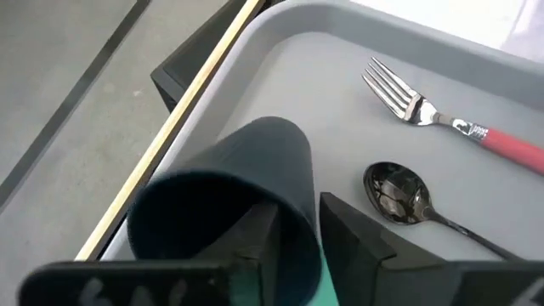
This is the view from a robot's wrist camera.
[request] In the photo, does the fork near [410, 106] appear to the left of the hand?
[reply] no
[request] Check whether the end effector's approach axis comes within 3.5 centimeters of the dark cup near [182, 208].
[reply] no
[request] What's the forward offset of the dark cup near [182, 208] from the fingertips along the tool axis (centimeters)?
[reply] 3 centimeters in the pointing direction.
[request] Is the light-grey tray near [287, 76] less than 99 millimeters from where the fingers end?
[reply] no
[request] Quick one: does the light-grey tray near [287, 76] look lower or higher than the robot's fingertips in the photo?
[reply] The light-grey tray near [287, 76] is higher in the photo.
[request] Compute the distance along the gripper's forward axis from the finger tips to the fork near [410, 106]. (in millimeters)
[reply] Approximately 118 millimeters.
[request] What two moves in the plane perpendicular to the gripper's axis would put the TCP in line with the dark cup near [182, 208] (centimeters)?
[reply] It's 6 centimeters left and 2 centimeters down in the gripper's frame.
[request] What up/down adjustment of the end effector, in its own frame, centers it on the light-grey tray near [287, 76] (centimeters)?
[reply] The gripper should go 4 centimeters up.
